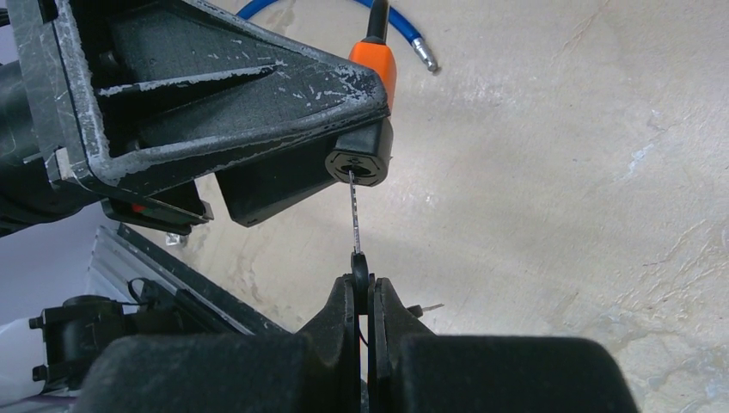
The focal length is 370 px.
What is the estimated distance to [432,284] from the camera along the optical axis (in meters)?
0.30

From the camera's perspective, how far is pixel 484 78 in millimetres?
297

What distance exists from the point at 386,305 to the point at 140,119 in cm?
9.2

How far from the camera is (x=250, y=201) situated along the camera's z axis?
0.562 feet

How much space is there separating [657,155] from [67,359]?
1.674ft

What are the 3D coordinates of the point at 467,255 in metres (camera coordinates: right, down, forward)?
(0.075, 0.035, 0.292)

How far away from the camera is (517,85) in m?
0.28

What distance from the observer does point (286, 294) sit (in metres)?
0.39

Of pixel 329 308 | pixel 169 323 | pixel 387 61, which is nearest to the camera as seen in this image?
pixel 329 308

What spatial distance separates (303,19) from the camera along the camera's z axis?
1.372 feet

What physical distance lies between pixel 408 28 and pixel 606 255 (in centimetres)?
24.1

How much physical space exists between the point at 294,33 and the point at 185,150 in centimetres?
37.3

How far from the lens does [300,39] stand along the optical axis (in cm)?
41.7

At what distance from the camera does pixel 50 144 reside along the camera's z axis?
104 millimetres

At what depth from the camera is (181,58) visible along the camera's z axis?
0.386ft

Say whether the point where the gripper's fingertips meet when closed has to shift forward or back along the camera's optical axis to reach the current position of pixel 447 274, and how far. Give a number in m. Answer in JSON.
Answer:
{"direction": "forward", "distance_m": 0.151}

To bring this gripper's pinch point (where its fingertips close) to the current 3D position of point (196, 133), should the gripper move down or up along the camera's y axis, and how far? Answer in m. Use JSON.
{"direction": "up", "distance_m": 0.050}

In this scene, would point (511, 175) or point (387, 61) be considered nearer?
point (387, 61)

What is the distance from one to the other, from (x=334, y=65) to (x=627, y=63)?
8.97 inches

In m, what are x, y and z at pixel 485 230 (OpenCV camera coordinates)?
(0.087, 0.014, 0.286)

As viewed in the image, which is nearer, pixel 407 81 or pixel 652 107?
pixel 652 107

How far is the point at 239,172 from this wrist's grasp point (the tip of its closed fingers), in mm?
76

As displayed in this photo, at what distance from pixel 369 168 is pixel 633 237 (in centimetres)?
19.7

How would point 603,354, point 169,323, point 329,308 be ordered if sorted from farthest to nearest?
point 169,323 > point 329,308 > point 603,354

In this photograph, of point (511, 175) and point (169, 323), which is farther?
point (169, 323)

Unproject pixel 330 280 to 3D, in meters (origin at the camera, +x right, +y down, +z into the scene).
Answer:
(-0.040, 0.066, 0.363)

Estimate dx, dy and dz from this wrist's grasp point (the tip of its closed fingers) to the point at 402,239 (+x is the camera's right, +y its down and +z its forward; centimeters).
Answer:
(2.9, -0.2, 17.6)
